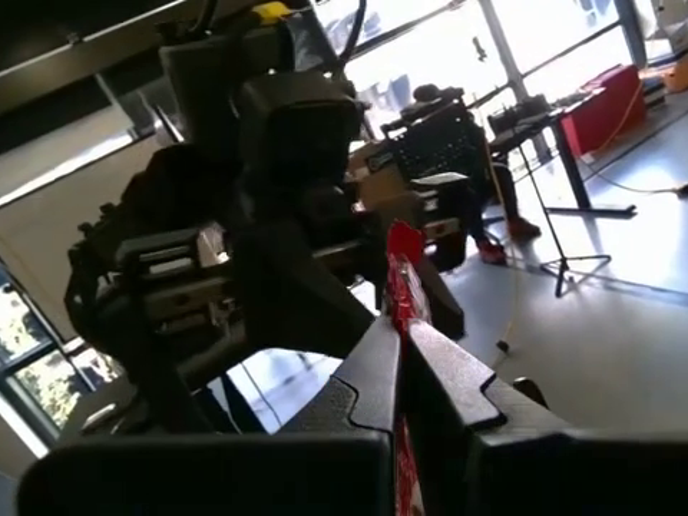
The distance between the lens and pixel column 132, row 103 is 3.19 m.
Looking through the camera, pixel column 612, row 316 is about 2.03 m away.
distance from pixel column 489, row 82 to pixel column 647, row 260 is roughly 2.36 m
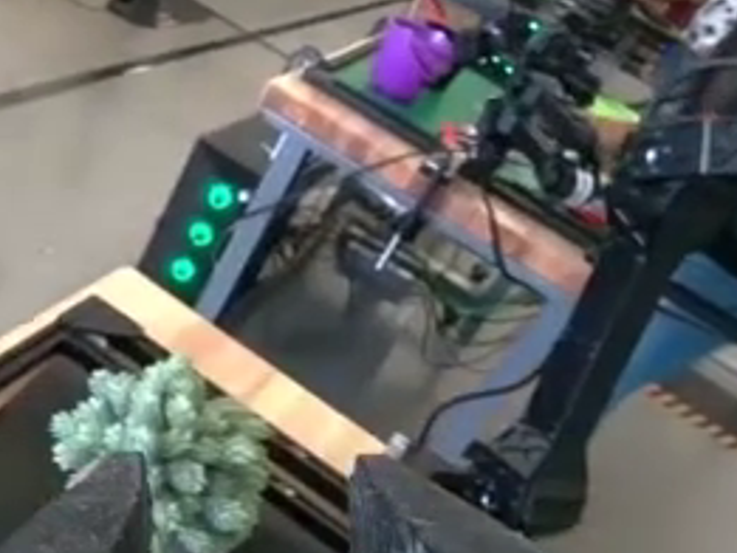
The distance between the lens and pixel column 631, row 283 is 0.67 m.
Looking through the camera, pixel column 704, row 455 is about 3.39 m away.
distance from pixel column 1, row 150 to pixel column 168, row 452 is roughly 2.49 m
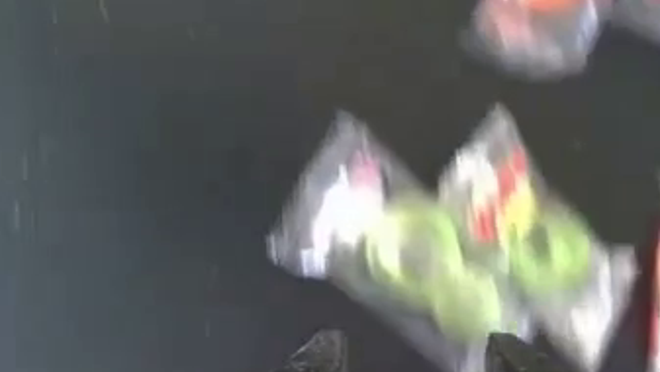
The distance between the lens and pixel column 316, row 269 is 0.17 m.
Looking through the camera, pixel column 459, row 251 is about 0.18 m away.
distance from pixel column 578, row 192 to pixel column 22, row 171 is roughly 0.15 m
